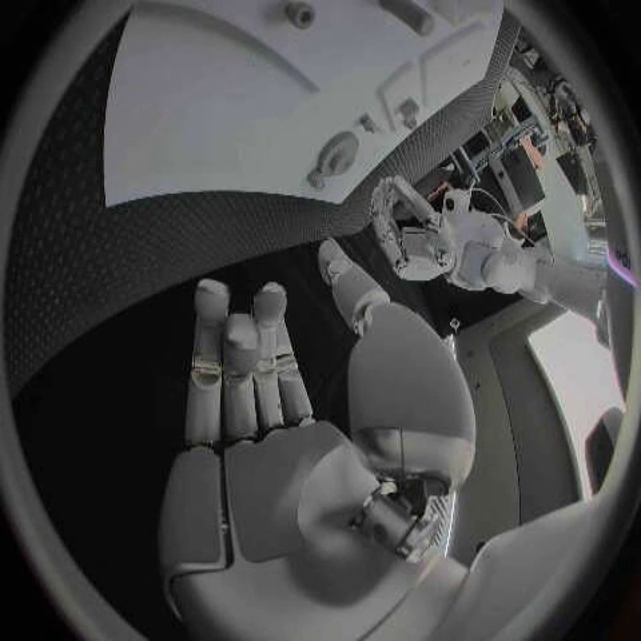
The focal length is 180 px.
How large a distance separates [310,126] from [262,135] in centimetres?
5.3

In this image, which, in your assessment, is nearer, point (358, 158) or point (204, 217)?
point (204, 217)

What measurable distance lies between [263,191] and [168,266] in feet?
0.46

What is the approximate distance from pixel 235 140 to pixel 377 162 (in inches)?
11.19

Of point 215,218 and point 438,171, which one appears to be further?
point 438,171

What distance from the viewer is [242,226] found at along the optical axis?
0.23 metres

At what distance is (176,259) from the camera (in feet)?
0.59

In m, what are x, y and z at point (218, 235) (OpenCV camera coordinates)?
(-0.129, -0.089, 0.207)

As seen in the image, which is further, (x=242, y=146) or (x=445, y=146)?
(x=445, y=146)

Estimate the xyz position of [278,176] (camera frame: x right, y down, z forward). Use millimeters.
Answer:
(-45, -136, 185)

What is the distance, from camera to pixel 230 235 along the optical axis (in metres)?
0.23

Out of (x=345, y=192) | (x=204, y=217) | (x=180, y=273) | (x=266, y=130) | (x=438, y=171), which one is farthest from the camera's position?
(x=438, y=171)

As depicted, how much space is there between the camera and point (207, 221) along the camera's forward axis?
0.17 m

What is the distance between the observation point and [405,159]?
0.34 meters

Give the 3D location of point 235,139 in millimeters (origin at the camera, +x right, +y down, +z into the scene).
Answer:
(-66, -119, 110)

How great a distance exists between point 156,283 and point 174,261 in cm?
3.9

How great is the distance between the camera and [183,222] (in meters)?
0.15

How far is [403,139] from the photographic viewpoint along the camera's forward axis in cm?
24.9

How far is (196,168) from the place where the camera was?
0.354 feet

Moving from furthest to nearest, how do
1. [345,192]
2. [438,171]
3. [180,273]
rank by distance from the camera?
[438,171] → [345,192] → [180,273]

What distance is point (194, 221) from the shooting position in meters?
0.16

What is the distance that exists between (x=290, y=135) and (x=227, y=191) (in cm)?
7.9

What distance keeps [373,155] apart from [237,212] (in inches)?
9.61
